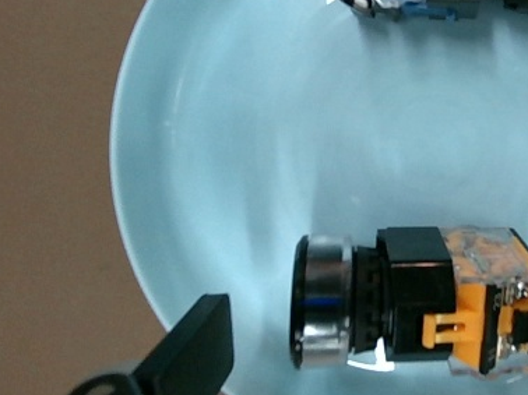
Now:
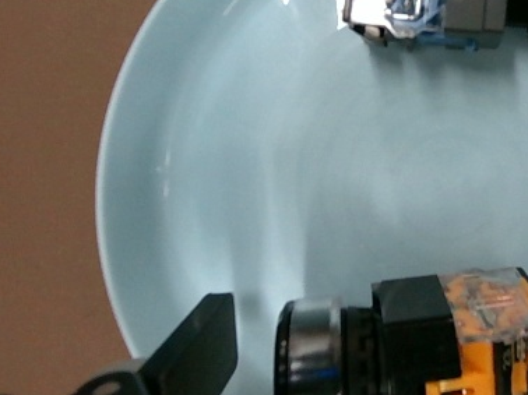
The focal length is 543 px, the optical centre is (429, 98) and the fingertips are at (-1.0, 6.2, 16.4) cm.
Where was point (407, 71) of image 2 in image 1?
[393, 40]
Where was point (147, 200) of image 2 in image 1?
[158, 158]
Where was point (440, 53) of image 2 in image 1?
[423, 23]
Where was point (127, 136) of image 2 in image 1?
[138, 103]
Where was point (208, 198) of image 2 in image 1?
[215, 159]
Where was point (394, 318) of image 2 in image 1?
[399, 259]
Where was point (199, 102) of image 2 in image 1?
[202, 71]
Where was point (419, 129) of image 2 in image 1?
[406, 93]
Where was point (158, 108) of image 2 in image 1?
[165, 76]
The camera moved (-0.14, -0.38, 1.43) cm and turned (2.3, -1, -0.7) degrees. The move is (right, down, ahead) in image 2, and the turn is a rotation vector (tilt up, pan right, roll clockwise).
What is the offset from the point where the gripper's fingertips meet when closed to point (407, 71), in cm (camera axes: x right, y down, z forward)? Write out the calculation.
Match in image 1: (393, 40)
Lens distortion: small
With the camera's turn undone = (393, 40) rotated by (-2.3, 1, 0.7) degrees = (403, 62)
Shift in y = 62 - 71 = -9 px, too small to triangulate
Depth ≈ 15.9 cm
Right of the camera = (x - centre x) * depth / focal length = (407 - 429) * 15.9 / 543 = -0.6 cm
Down from the camera = (y - centre y) * depth / focal length = (71 - 98) * 15.9 / 543 = -0.8 cm
From the fingertips = (right, down, depth) - fingertips = (-0.6, -0.8, 15.9) - (-1.0, 6.2, 16.4) = (0.4, -7.0, -0.5) cm
Is that point where the fingertips would close? no
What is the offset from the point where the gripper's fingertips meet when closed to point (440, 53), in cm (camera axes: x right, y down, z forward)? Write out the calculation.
Match in image 1: (423, 23)
Lens distortion: small
With the camera's turn undone = (423, 23) rotated by (-2.3, 1, 0.7) degrees = (433, 45)
Shift in y = 45 - 53 = -8 px, too small to triangulate
Depth ≈ 15.9 cm
Right of the camera = (x - centre x) * depth / focal length = (440 - 429) * 15.9 / 543 = 0.3 cm
Down from the camera = (y - centre y) * depth / focal length = (53 - 98) * 15.9 / 543 = -1.3 cm
From the fingertips = (right, down, depth) - fingertips = (0.3, -1.3, 15.9) - (-1.0, 6.2, 16.4) = (1.3, -7.5, -0.5) cm
Is that point where the fingertips would close? no
